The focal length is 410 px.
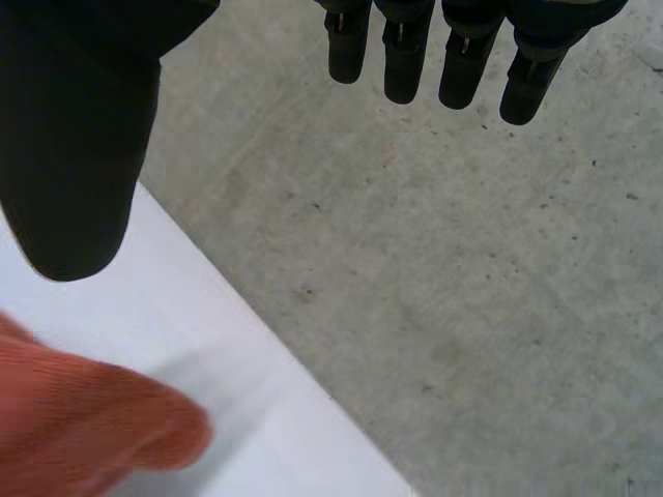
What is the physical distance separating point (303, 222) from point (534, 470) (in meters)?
0.436

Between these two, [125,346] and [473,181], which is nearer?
[125,346]

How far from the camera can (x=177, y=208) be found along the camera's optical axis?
2.000 feet

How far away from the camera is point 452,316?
526 millimetres

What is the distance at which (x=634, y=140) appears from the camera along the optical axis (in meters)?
0.473

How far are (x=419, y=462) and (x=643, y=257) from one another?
0.378 metres

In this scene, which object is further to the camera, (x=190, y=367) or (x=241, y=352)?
(x=241, y=352)

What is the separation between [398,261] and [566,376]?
247mm

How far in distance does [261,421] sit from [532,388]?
13.29 inches

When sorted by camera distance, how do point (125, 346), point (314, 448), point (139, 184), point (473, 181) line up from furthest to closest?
point (139, 184), point (473, 181), point (314, 448), point (125, 346)

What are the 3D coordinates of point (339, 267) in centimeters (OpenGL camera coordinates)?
(1.6, -3.1, -55.8)

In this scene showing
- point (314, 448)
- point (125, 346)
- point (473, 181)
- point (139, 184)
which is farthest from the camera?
point (139, 184)

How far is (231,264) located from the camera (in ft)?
1.945

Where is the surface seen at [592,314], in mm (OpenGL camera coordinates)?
(318, -83, -487)

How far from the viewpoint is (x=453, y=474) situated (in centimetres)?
53.3

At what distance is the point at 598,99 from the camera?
18.94 inches

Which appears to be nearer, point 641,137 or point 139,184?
point 641,137

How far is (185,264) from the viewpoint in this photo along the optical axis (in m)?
0.537

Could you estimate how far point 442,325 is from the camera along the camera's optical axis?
1.736 feet

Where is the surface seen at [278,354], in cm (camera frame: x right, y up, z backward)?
(-6.6, -14.5, -54.2)

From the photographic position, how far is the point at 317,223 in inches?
22.18

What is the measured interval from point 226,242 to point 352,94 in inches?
10.74

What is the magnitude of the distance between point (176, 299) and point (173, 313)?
0.027m
